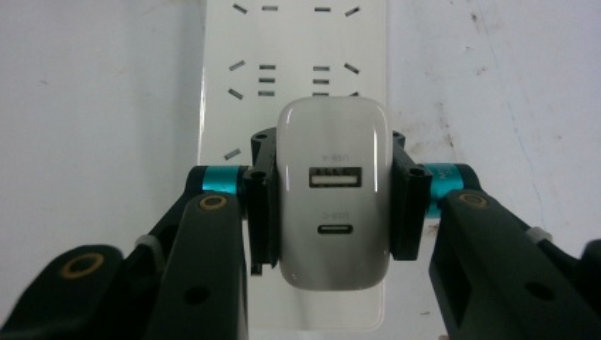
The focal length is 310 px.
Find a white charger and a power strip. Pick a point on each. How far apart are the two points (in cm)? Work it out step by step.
White charger: pixel (335, 132), depth ≈ 9.4 cm
Power strip: pixel (292, 50), depth ≈ 14.5 cm
Difference in the image plane ≈ 4.7 cm
Depth difference = 14.5 − 9.4 = 5.1 cm
Distance = √(difference in the image plane² + depth difference²) = √(4.7² + 5.1²) = 6.9 cm
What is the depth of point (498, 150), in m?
0.171
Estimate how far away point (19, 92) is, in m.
0.173
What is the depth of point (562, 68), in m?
0.175
